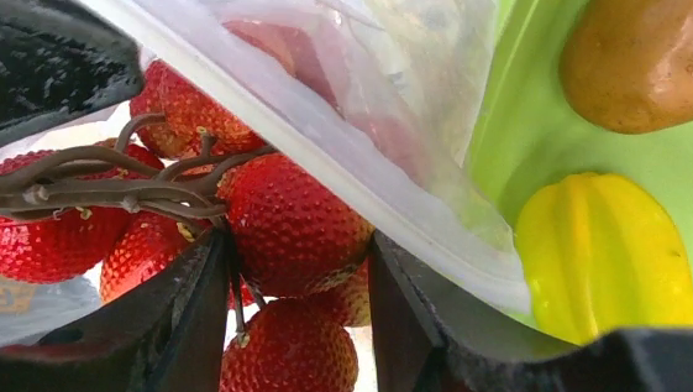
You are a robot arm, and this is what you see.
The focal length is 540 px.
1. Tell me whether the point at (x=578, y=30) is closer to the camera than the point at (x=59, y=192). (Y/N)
N
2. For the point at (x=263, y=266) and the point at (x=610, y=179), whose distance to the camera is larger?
The point at (x=610, y=179) is farther.
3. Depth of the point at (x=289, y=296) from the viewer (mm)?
It's about 133 millimetres away.
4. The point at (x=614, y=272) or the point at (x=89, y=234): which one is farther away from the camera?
The point at (x=614, y=272) is more distant.
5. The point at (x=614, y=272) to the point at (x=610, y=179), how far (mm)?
About 39 millimetres, straight-line.
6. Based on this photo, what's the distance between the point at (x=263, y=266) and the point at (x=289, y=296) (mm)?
Close to 12 millimetres.
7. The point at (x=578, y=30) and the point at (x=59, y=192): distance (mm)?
About 208 millimetres.
